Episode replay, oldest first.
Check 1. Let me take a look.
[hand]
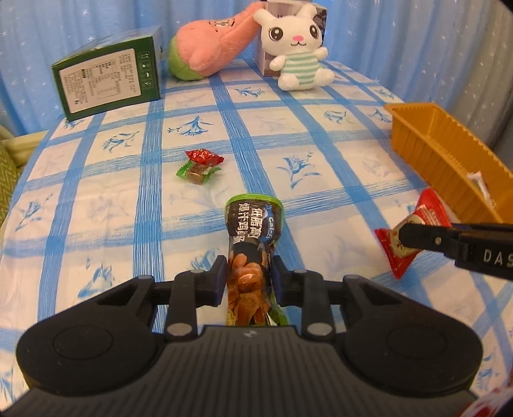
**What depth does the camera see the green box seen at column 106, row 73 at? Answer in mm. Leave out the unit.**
322

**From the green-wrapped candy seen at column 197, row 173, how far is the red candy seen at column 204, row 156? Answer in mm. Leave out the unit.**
23

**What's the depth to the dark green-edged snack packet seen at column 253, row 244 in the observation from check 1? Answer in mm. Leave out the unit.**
157

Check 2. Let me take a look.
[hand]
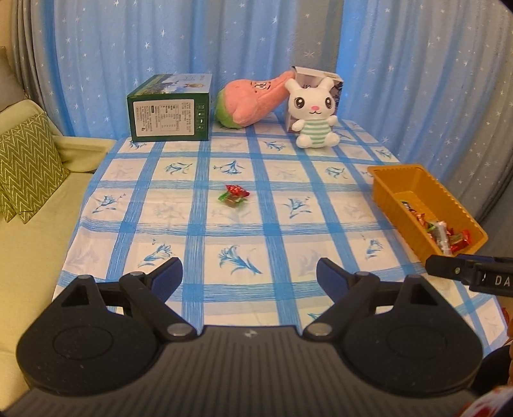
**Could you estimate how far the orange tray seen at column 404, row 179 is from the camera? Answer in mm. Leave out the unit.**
493

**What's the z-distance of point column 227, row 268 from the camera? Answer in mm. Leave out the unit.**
327

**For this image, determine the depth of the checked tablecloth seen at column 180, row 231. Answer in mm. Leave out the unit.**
368

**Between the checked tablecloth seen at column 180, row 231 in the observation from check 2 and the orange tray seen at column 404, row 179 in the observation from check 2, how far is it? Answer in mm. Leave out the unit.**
510

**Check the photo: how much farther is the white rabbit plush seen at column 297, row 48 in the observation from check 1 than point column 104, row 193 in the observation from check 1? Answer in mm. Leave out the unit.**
129

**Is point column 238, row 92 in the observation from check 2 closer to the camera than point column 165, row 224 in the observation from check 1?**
no

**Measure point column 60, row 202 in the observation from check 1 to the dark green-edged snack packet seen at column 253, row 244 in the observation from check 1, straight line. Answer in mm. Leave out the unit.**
251

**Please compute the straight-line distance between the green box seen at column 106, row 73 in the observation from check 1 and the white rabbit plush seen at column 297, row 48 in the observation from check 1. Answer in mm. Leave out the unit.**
350

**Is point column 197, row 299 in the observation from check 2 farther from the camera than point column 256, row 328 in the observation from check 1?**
yes

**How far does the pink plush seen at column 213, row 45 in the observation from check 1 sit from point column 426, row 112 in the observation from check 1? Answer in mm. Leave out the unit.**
436

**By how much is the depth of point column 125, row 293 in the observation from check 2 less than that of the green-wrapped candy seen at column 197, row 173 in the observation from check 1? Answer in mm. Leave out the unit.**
177

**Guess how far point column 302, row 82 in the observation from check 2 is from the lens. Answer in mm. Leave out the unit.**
574

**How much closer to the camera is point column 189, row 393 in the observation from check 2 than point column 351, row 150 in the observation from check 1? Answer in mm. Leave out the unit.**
281

